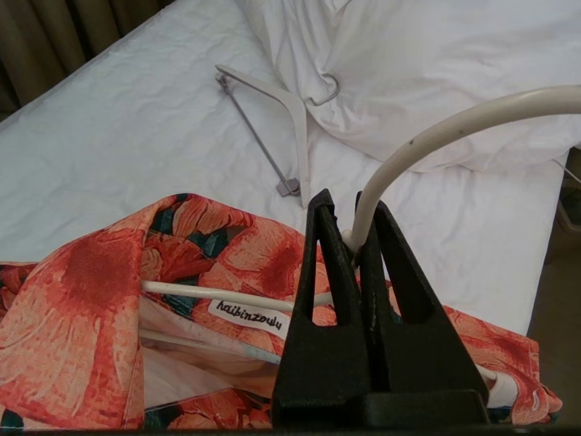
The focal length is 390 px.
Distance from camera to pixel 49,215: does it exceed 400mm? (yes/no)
Yes.

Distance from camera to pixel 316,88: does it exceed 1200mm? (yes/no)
No.

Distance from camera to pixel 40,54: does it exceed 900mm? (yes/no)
Yes.

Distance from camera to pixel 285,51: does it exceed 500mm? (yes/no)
Yes.

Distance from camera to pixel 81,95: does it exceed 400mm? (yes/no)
Yes.

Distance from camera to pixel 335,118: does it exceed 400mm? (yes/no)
Yes.

